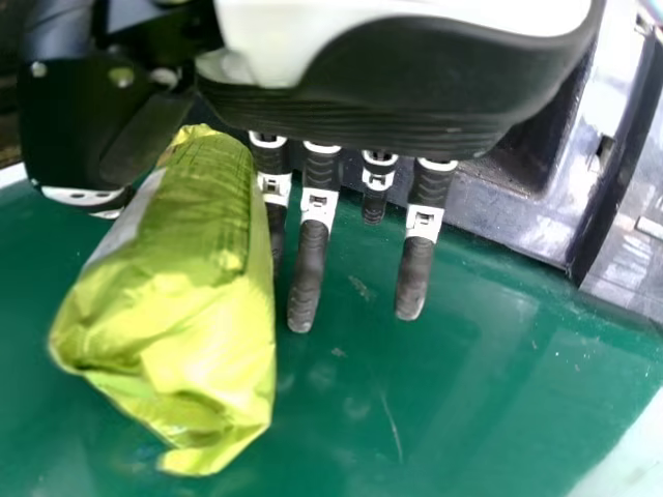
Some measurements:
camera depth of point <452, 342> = 6.2 in
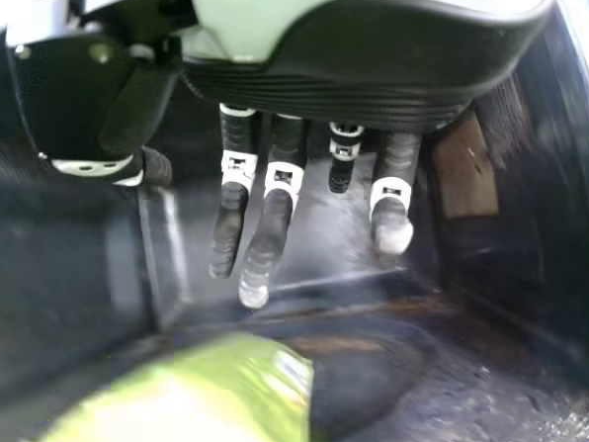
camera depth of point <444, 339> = 8.8 in
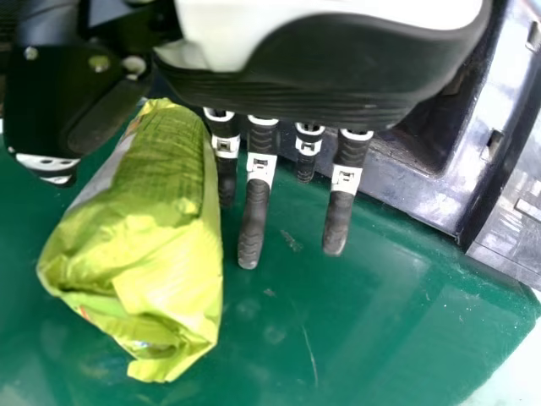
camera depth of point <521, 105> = 7.2 in
